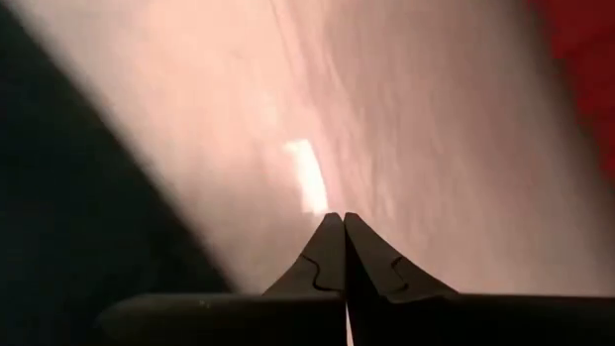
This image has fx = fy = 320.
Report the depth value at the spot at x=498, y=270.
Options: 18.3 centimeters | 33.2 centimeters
18.3 centimeters
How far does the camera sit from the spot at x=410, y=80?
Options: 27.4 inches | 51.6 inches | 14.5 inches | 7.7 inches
7.7 inches
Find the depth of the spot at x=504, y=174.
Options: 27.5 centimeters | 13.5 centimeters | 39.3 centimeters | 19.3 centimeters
19.3 centimeters
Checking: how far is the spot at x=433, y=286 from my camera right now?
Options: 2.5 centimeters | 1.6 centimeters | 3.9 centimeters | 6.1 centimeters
6.1 centimeters
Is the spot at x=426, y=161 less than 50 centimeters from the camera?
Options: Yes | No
Yes
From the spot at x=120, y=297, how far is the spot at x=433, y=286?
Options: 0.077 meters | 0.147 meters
0.147 meters
